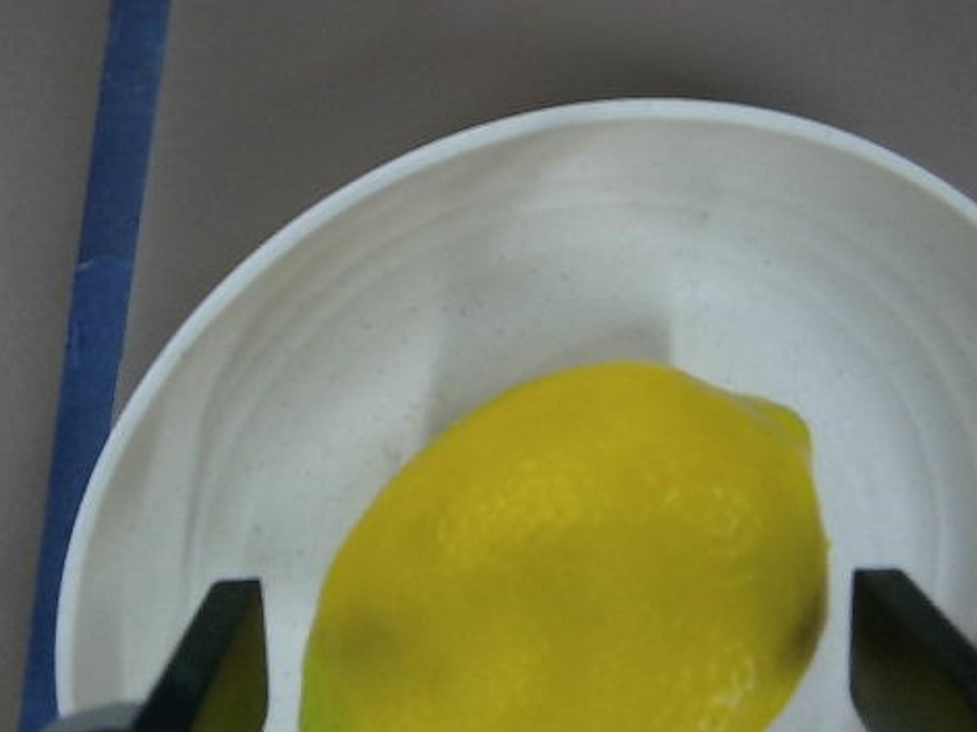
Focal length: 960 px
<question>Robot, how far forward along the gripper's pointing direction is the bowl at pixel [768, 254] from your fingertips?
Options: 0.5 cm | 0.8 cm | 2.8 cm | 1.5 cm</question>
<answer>2.8 cm</answer>
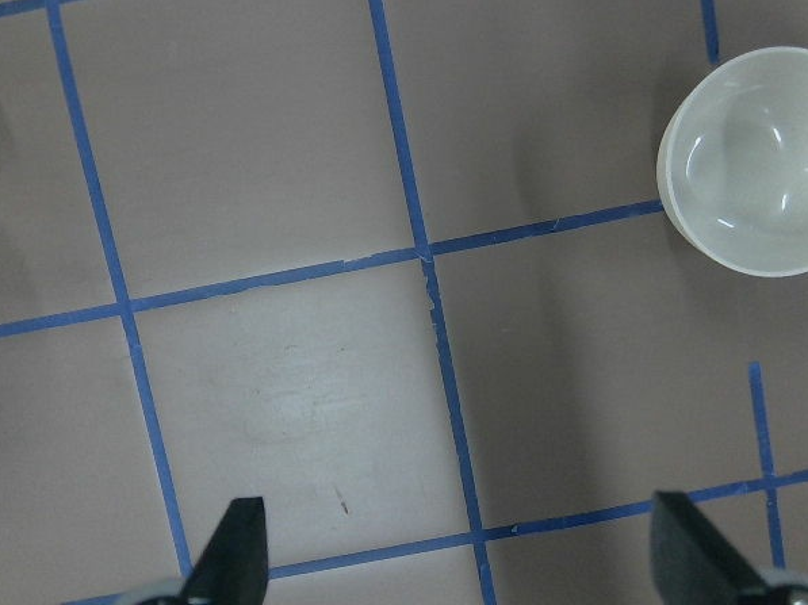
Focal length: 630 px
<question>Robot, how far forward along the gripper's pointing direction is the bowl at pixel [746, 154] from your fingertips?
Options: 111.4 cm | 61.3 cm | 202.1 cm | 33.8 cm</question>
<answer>33.8 cm</answer>
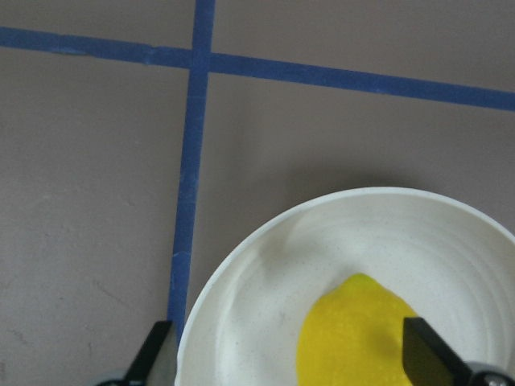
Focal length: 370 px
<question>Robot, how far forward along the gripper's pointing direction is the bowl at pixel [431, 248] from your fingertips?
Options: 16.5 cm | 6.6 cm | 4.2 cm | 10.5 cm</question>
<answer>4.2 cm</answer>
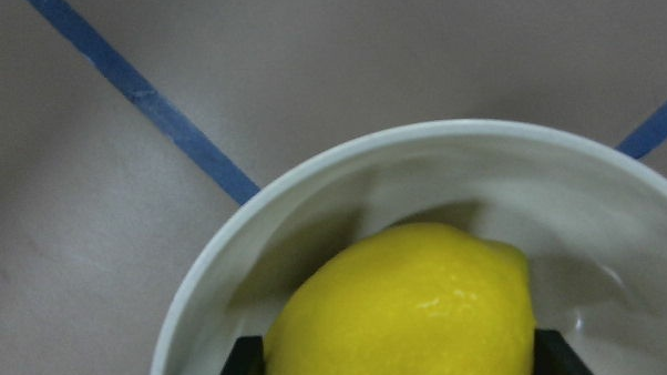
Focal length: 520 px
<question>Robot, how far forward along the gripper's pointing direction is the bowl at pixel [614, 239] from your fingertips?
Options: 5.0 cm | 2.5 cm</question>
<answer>2.5 cm</answer>
